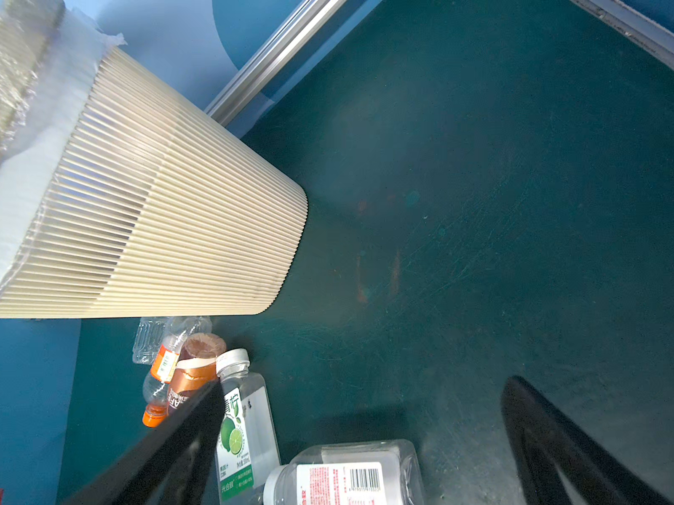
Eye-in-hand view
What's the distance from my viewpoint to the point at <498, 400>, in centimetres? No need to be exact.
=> 24
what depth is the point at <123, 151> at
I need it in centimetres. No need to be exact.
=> 22
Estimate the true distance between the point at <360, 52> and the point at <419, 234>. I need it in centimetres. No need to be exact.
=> 30
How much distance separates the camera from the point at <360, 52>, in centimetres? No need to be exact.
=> 43
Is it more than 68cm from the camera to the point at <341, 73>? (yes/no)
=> no
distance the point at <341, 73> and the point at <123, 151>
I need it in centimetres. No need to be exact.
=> 34
